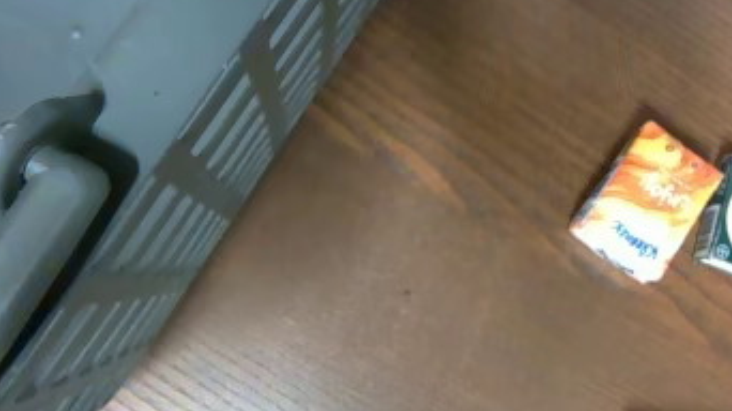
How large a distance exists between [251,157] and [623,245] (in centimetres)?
19.3

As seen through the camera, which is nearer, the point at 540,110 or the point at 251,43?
the point at 251,43

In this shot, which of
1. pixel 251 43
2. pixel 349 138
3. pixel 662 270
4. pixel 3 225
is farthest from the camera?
pixel 349 138

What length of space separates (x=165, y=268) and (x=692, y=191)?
262 millimetres

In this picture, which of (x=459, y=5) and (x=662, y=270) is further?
(x=459, y=5)

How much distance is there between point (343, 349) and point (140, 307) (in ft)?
0.397

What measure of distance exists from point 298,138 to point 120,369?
14.3 cm

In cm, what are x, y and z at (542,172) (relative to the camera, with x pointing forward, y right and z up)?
(38.5, 10.0, 1.9)

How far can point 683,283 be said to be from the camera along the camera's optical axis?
375 millimetres

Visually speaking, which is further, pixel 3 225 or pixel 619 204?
pixel 619 204

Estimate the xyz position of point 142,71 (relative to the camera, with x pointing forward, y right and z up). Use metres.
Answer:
(0.184, -0.054, 0.033)

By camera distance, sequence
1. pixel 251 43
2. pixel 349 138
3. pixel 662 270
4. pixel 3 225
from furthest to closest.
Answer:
pixel 349 138 > pixel 662 270 > pixel 251 43 > pixel 3 225

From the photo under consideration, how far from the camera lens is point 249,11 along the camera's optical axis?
0.614 ft

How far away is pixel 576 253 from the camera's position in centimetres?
37.8

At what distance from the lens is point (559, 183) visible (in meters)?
0.384

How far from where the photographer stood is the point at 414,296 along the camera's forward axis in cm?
37.6

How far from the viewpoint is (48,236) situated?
0.538ft

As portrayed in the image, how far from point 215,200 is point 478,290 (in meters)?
0.159

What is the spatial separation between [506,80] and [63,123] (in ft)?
0.882

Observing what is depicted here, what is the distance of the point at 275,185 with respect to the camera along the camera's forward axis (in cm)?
38.5

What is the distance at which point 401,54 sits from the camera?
395 millimetres

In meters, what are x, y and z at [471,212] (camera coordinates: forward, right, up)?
(0.382, 0.059, -0.004)

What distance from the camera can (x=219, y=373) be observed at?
371 millimetres
